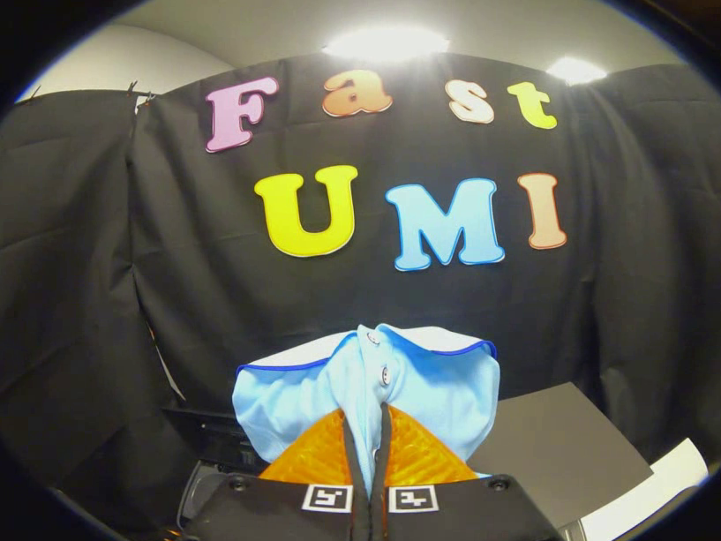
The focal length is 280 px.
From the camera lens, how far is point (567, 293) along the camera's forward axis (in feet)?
2.712

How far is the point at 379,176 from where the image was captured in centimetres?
80.8

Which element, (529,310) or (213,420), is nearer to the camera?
(213,420)

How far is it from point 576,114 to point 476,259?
2.765 ft

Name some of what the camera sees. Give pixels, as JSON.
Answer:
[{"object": "garment", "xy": [420, 379]}]

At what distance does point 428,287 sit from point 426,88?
0.768m

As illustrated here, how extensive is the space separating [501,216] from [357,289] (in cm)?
53.1

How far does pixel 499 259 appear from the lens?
82.8 cm

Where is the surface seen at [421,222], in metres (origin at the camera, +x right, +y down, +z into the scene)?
(0.180, -0.165, 0.829)

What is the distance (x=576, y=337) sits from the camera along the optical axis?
2.741ft

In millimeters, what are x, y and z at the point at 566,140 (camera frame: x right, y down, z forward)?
(742, -571, 727)

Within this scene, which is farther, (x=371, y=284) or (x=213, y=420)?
(x=371, y=284)

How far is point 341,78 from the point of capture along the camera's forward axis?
725 mm

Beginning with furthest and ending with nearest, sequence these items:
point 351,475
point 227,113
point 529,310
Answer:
point 529,310 > point 227,113 > point 351,475

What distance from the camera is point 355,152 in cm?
79.2

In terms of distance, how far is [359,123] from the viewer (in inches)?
30.33

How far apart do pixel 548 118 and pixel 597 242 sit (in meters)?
0.554

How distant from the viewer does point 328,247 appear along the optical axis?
2.825 ft
